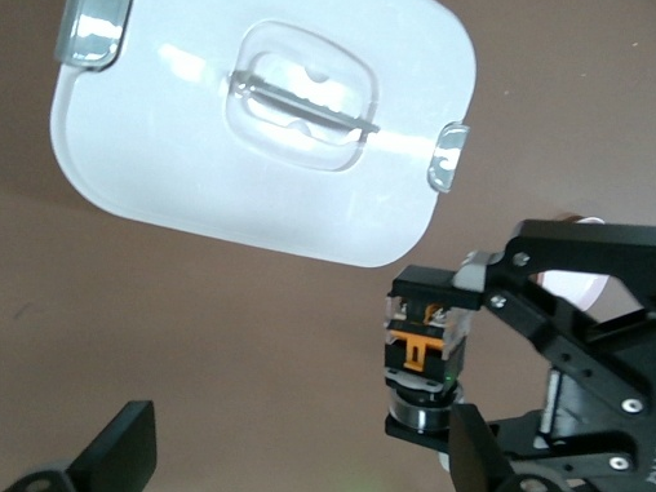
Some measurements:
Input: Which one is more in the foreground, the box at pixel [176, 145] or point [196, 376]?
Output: the box at pixel [176, 145]
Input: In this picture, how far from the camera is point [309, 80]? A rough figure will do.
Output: 15 inches
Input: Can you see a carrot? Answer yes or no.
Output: no
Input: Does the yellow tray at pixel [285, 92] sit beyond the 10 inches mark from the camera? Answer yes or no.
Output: There isn't a yellow tray in this view.
